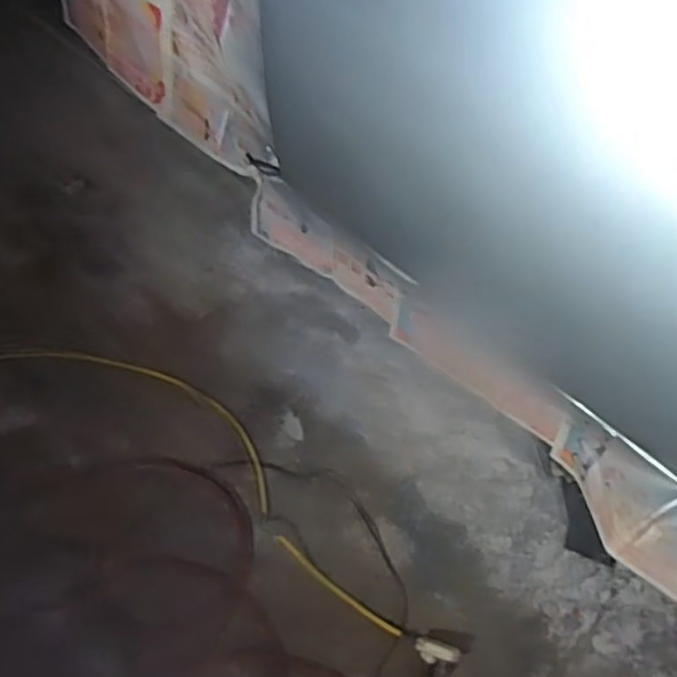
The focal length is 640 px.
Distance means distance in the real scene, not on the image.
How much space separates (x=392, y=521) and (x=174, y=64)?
4.535ft

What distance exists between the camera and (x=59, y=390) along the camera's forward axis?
171.7cm

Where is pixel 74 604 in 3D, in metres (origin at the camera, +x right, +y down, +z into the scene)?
(-0.541, 0.548, 1.356)

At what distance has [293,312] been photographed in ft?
6.018

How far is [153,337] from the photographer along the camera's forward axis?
1.794m

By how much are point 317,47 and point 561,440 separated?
3.342ft

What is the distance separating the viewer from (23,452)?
1.602 metres

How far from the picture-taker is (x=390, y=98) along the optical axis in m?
1.192

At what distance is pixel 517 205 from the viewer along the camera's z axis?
1202mm

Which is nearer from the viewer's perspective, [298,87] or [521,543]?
[298,87]

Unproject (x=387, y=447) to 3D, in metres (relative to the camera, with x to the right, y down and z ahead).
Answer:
(0.125, 0.273, 1.605)

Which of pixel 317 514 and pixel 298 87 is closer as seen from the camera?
pixel 298 87

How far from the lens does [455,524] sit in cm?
150.7

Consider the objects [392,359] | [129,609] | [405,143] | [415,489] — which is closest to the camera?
[405,143]

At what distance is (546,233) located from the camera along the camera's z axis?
3.927 feet

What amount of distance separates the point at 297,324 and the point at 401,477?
527 mm

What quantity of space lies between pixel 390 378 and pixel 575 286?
0.623 meters

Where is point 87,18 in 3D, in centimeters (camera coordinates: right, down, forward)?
(-77.0, -98.1, 199.1)

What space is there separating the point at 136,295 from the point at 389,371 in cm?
78.4

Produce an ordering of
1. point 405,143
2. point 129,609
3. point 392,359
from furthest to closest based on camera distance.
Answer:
point 392,359 > point 129,609 > point 405,143

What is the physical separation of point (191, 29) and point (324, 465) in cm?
117.5

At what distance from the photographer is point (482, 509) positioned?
1524 mm

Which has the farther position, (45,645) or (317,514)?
(317,514)
